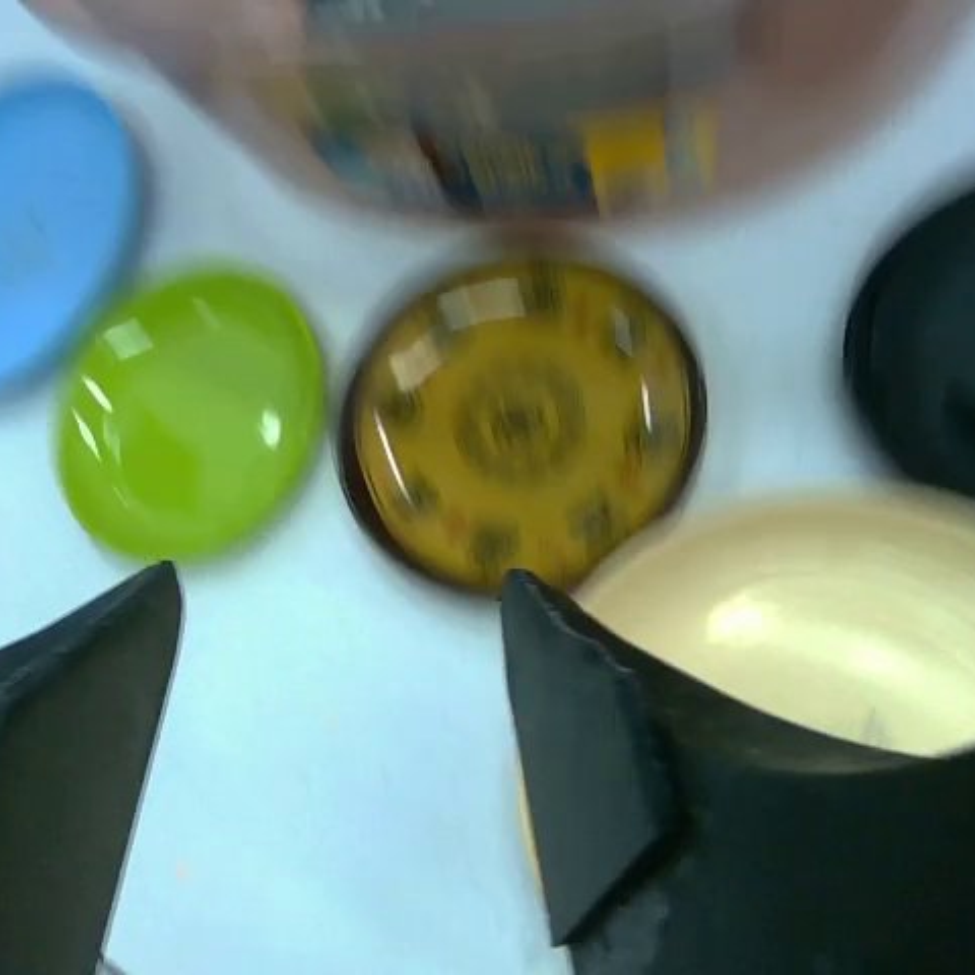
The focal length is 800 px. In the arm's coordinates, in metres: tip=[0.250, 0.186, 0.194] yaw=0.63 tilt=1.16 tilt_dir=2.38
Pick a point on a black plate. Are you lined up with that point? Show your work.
Black plate: pixel (951, 336)
Where the gripper would land if lowered vertically: (531, 646)
Gap right in the image: about 0.152 m
Gap up in the image: about 0.103 m
Image right, in the arm's axes = (cos(yaw), sin(yaw)) = (cos(0.63), sin(0.63)) = (0.808, 0.589)
Image up, in the arm's axes = (-sin(yaw), cos(yaw)) = (-0.589, 0.808)
Move = gap right * image right + gap up * image up = 0.152 * (0.808, 0.589) + 0.103 * (-0.589, 0.808) = (0.062, 0.173) m
New position = tip + move = (0.250, 0.186) + (0.062, 0.173) = (0.312, 0.359) m
Distance to move = sqrt(0.062^2 + 0.173^2) = 0.184 m
Lined up (within 0.02 m)? 0.184 >= 0.02, so no
